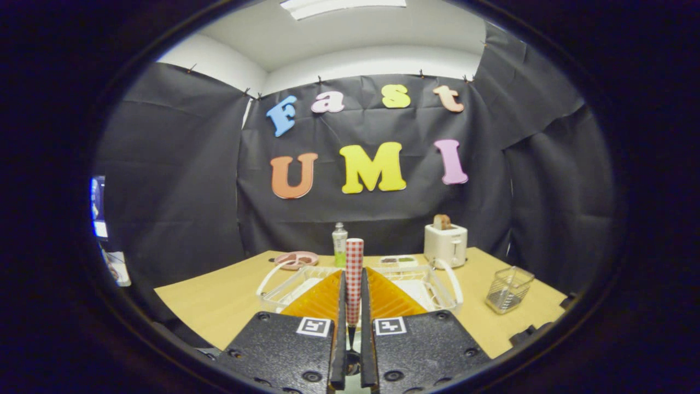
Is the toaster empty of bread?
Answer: No, a piece of bread is protruding from the top of the toaster.
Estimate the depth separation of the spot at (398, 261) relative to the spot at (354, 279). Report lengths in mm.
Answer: around 592 mm
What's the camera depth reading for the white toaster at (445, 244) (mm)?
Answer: around 564 mm
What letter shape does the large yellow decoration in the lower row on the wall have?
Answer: The letter M
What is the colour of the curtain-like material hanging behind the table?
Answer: The hanging material is black.
